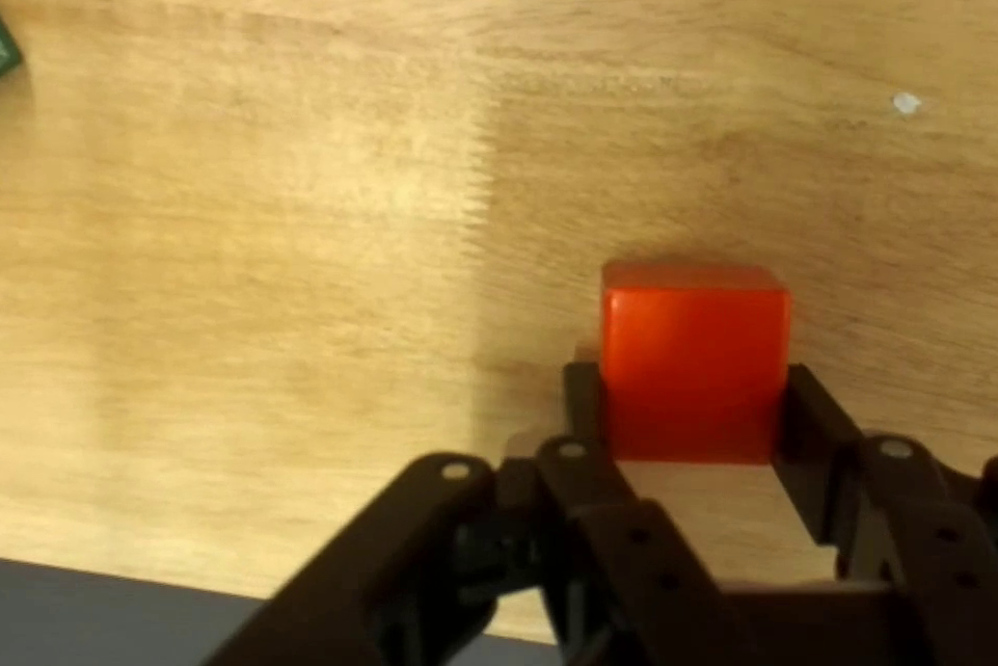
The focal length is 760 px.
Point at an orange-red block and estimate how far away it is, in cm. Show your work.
Position in the image: (694, 360)
Edges: (600, 360), (786, 366)
Apparent span = sqrt((786 - 600)^2 + (366 - 360)^2) = 186 px
Real span: about 3.7 cm
Depth = focal length * real span / apparent span = 760 * 3.7 / 186 = 15.1 cm
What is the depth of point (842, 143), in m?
0.163
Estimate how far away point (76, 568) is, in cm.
21.1
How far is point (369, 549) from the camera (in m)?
0.099
